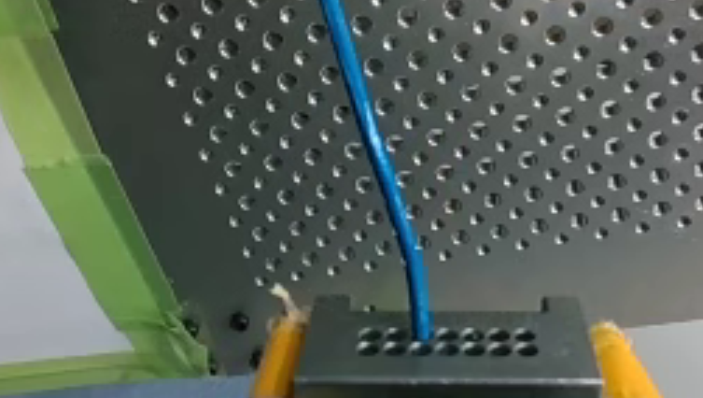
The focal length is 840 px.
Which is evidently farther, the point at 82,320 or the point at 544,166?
the point at 82,320

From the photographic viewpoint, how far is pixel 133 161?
420mm

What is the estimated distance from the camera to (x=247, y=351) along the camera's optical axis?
487mm

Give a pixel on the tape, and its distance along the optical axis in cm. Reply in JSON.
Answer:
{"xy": [51, 107], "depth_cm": 40.7}

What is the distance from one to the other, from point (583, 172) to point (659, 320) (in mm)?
108

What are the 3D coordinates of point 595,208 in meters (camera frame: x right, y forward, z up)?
(0.119, 0.404, -0.005)

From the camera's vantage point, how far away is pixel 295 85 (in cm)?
38.5

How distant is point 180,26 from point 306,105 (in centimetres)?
6.3

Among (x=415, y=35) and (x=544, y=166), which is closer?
(x=415, y=35)

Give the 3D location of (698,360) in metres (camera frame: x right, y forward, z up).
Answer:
(0.244, 0.571, -0.113)

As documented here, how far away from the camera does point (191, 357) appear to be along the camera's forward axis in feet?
1.614

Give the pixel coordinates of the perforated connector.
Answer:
[449,368]

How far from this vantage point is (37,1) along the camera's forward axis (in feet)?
1.236

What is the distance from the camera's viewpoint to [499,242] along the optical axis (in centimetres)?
42.2

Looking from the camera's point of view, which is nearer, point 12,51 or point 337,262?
point 12,51

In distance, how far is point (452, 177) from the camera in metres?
0.403

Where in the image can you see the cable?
[365,99]

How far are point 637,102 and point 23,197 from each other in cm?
30.2

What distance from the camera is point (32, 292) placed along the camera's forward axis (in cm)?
48.1

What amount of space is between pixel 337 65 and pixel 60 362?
0.881ft
